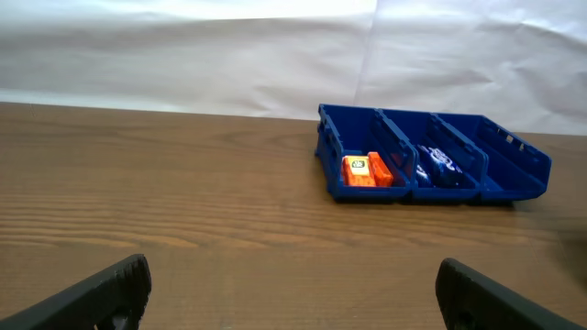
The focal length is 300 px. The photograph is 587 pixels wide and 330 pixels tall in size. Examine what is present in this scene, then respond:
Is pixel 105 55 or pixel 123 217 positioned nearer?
pixel 123 217

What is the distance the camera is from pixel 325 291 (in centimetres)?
28.2

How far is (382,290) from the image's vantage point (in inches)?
11.40

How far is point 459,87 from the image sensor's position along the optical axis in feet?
1.991

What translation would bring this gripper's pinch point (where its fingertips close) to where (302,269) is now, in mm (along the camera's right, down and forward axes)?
(15, 69, 205)

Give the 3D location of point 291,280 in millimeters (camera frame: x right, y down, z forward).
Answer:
(4, 111, 287)

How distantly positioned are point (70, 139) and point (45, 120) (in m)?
0.093

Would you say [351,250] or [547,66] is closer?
[351,250]

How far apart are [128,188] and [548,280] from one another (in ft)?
1.642

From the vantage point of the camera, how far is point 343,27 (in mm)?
526

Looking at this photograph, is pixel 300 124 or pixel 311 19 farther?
pixel 300 124

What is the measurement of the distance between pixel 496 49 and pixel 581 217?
13.24 inches

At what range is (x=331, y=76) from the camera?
1.875 feet

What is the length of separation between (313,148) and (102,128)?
0.361 meters

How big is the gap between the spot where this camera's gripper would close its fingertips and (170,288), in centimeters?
21.4

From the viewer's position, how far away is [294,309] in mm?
263

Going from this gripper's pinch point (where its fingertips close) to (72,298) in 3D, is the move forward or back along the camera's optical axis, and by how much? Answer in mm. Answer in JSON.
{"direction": "back", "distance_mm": 26}

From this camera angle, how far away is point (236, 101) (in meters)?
0.583

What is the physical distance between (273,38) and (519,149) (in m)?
0.428

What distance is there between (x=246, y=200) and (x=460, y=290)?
321 mm

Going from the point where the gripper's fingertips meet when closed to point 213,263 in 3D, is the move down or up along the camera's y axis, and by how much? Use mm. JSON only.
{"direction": "down", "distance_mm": 62}

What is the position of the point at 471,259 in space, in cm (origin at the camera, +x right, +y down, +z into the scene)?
(20.9, 10.7, 33.4)

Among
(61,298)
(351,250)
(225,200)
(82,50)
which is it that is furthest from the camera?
(82,50)

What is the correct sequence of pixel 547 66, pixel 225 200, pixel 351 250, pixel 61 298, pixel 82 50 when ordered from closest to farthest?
pixel 61 298
pixel 351 250
pixel 225 200
pixel 82 50
pixel 547 66

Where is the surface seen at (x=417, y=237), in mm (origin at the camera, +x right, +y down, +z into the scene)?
(157, 87, 356)

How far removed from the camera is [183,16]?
497mm

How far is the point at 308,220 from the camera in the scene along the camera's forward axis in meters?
0.363
